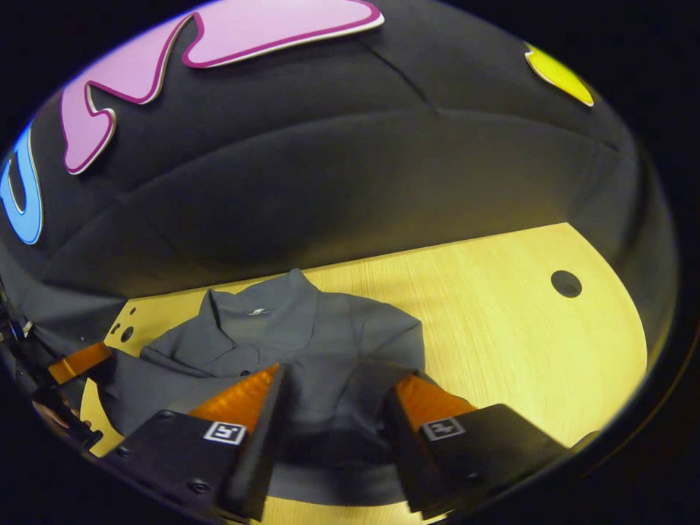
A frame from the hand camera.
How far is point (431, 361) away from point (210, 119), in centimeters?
It's about 32.2 centimeters.
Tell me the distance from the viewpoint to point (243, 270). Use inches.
Close to 13.2 inches.
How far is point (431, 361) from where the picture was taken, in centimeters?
Point (431, 361) sits about 20.8 centimeters away.
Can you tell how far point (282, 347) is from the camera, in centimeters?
That's 24.9 centimeters.
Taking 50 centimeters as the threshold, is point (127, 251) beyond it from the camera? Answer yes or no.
No
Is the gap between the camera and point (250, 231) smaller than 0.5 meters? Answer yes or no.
Yes
